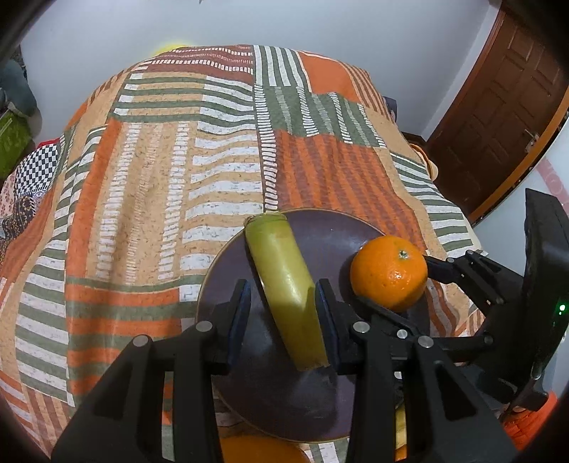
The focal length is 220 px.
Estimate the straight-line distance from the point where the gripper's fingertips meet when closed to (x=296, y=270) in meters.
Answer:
0.02

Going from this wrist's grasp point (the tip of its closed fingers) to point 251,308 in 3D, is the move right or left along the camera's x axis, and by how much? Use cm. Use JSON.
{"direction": "left", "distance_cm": 2.3}

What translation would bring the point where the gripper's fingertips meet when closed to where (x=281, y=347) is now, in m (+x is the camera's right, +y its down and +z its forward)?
(-0.003, 0.048, 0.007)

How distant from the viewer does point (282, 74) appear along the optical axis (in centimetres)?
32.1

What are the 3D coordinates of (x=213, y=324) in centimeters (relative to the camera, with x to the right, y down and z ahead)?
(-2.8, 3.7, 7.7)

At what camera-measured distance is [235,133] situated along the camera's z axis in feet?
0.79

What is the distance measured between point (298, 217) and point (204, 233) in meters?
0.08

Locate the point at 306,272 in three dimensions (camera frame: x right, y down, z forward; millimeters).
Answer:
(14, 29, 145)

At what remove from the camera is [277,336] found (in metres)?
0.14

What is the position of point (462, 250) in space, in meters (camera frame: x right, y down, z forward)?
(0.261, 0.031, 0.244)

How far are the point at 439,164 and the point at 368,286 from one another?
2.13 m

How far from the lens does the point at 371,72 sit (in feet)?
3.46

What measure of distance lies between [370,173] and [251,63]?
10.97 inches

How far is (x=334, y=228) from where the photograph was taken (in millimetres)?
193

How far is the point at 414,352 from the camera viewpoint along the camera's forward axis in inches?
2.40

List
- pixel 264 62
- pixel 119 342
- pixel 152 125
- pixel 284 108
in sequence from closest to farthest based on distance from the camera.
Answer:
pixel 119 342, pixel 152 125, pixel 284 108, pixel 264 62

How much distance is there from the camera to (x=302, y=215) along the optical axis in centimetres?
19.1

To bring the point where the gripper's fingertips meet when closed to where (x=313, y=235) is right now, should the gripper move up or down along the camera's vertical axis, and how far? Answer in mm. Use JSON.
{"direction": "up", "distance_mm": 29}

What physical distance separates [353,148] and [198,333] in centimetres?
30.3

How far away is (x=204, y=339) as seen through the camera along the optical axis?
6.9 centimetres

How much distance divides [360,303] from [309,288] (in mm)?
42

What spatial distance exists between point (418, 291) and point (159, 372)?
16.6 cm

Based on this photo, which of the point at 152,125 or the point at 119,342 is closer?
the point at 119,342

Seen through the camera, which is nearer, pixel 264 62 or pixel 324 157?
pixel 324 157

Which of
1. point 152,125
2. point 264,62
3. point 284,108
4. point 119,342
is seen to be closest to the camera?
point 119,342

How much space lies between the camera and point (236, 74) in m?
0.28

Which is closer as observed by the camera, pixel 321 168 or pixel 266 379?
pixel 266 379
